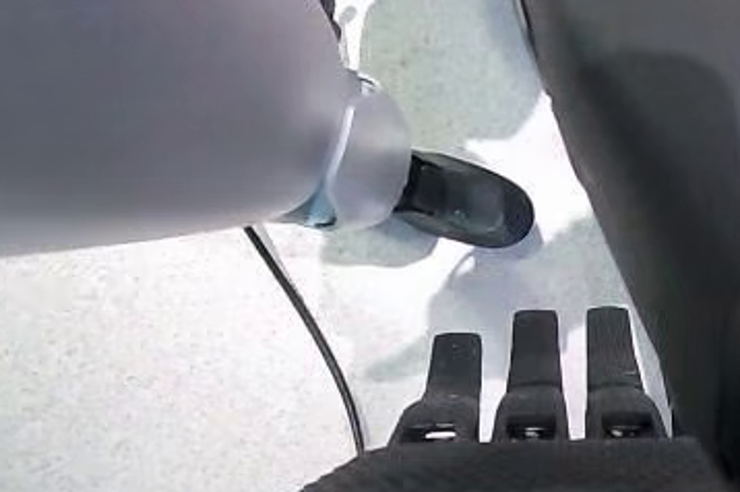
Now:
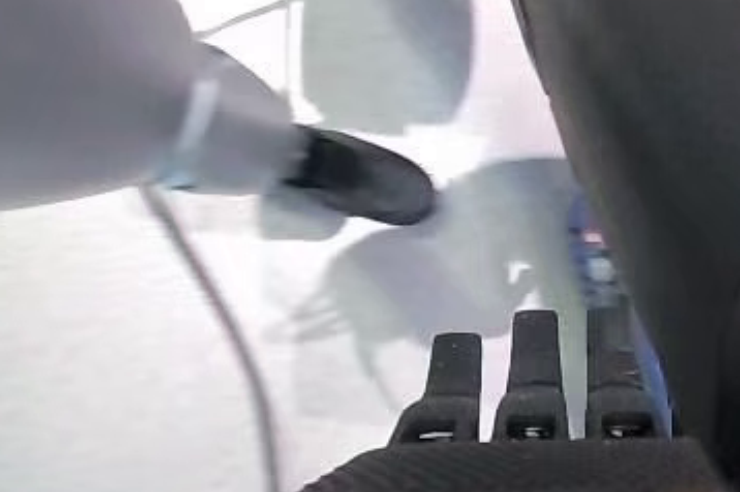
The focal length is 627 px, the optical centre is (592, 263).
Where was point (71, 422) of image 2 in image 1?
[175, 452]
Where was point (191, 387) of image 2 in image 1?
[290, 417]
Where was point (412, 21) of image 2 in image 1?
[509, 38]
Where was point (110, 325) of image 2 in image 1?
[214, 354]
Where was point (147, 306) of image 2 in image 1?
[250, 335]
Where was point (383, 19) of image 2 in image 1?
[480, 37]
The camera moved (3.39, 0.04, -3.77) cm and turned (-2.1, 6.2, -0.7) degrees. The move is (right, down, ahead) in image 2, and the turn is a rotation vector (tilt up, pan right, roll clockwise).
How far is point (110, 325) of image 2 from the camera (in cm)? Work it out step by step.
Same point in image 1: (214, 354)
Lens distortion: small
With the camera's turn undone = (214, 354) rotated by (2.1, -6.2, 0.7) degrees = (116, 331)
Shift in x = 116 - 110 = 6 px, too small to triangulate
Depth ≈ 54.9 cm
